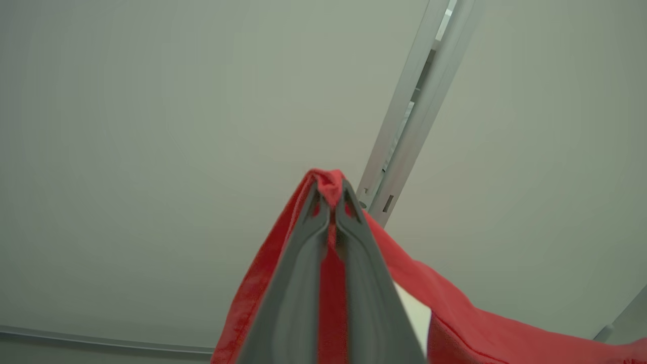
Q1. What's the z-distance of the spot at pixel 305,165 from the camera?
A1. roughly 392 millimetres

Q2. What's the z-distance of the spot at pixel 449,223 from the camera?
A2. roughly 473 millimetres

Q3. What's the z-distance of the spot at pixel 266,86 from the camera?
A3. roughly 342 millimetres

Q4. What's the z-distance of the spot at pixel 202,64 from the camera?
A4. roughly 321 millimetres

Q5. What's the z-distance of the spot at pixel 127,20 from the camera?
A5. roughly 291 millimetres

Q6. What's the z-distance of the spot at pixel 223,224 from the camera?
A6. roughly 410 millimetres

